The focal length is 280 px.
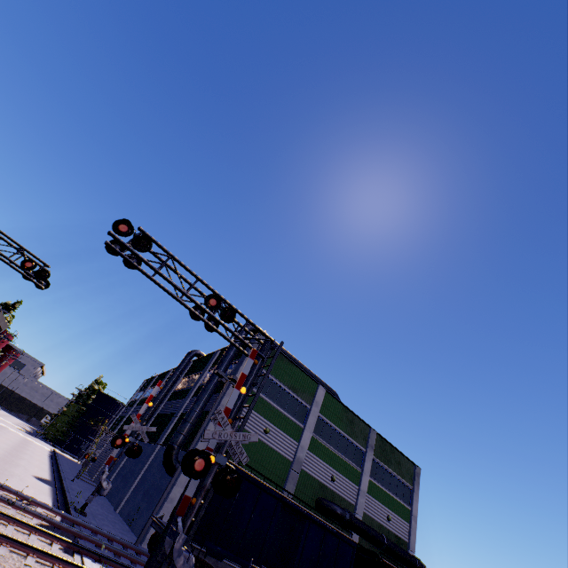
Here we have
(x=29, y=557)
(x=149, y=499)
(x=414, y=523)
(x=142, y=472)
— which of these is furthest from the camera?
(x=414, y=523)

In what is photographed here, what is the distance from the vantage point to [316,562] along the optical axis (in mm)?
16188

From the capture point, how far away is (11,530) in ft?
29.1

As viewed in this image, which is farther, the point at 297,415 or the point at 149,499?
the point at 297,415

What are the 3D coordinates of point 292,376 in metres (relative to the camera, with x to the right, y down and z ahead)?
(0.77, 8.47, 25.94)

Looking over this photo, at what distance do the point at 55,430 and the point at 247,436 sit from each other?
2741 inches

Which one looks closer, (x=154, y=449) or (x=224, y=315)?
(x=224, y=315)

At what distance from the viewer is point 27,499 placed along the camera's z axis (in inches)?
485

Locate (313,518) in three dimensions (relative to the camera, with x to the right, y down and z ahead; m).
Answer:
(1.76, 13.90, 16.81)

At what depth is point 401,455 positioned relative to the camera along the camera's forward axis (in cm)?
3106

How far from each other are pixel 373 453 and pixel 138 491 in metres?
21.1

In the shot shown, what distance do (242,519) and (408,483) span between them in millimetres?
23723

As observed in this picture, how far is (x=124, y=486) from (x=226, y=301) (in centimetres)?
2330

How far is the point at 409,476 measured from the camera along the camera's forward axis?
30703 mm

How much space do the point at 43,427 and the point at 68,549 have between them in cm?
6312

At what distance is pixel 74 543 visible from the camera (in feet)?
32.2

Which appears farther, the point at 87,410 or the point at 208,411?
the point at 87,410

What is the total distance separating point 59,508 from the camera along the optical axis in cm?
1507

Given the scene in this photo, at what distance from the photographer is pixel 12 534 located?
870cm

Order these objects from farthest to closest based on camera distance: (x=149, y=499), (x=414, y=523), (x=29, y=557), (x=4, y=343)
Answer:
1. (x=4, y=343)
2. (x=414, y=523)
3. (x=149, y=499)
4. (x=29, y=557)

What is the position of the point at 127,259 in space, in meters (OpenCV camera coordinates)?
(-6.04, -0.94, 10.95)

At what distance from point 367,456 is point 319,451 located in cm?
621

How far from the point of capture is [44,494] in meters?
16.4
